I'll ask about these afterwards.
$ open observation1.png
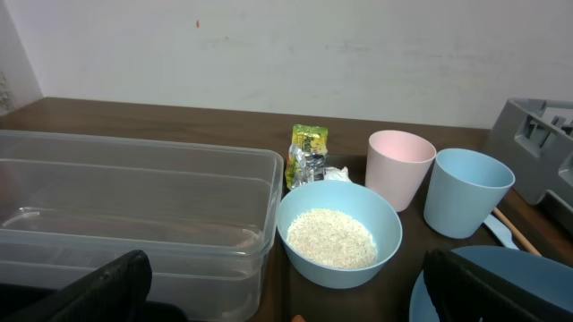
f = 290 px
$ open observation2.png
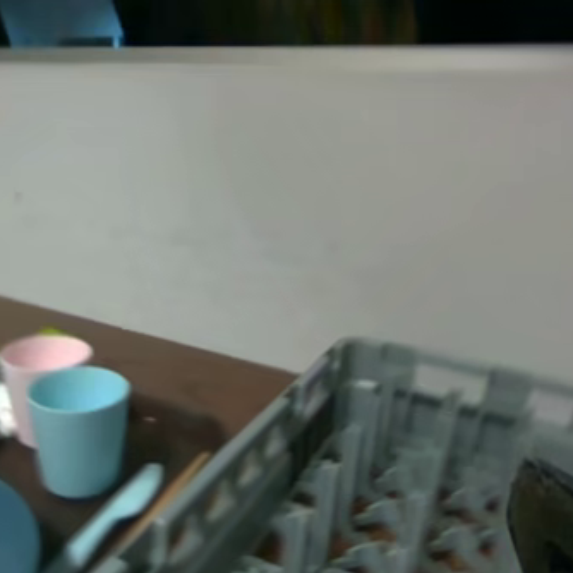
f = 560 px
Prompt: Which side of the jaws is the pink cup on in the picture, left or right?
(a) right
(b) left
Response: b

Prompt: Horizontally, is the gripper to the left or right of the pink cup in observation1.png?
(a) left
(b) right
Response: a

